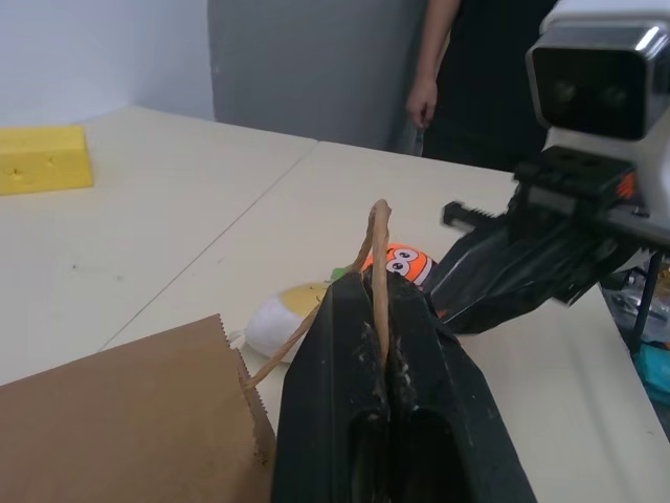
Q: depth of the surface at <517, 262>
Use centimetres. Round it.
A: 14 centimetres
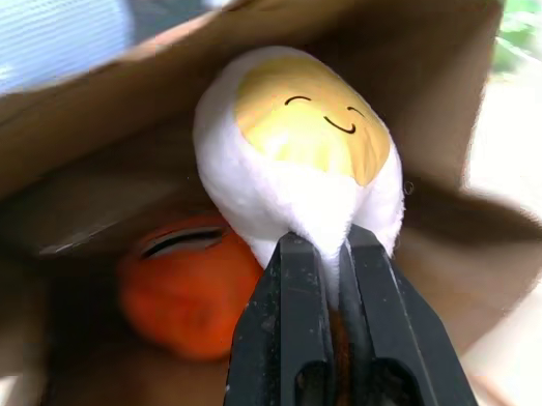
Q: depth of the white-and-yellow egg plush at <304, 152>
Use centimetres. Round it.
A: 9 centimetres
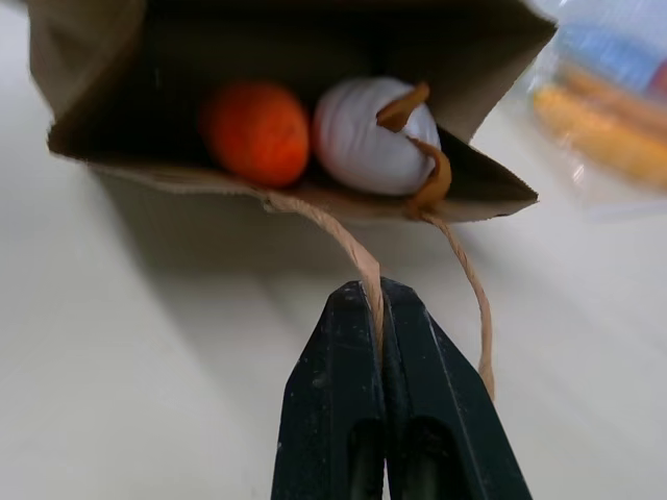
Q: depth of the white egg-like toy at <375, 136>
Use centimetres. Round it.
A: 17 centimetres
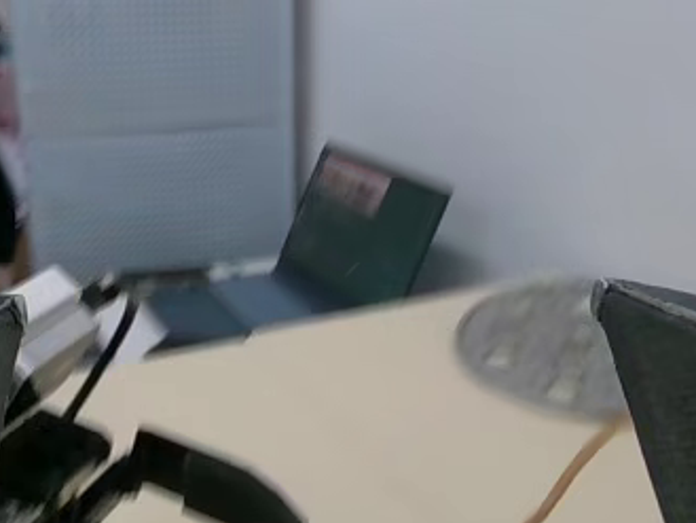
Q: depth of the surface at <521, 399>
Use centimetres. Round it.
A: 68 centimetres
